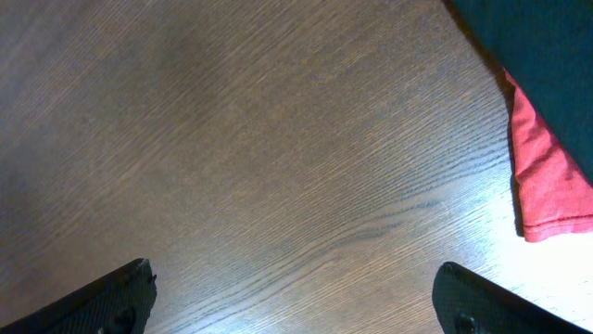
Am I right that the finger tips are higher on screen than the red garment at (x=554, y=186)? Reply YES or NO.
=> NO
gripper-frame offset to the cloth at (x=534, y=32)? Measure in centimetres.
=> right by 16.2 cm; up by 6.9 cm; forward by 15.0 cm
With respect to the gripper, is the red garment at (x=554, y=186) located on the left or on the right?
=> right
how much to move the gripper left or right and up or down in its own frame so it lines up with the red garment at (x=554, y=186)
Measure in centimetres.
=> right by 19.7 cm; down by 3.7 cm
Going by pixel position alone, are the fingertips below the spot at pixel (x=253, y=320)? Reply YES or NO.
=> NO
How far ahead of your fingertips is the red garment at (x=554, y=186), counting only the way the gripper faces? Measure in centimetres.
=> roughly 12.8 cm
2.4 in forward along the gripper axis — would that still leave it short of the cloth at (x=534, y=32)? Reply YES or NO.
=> YES
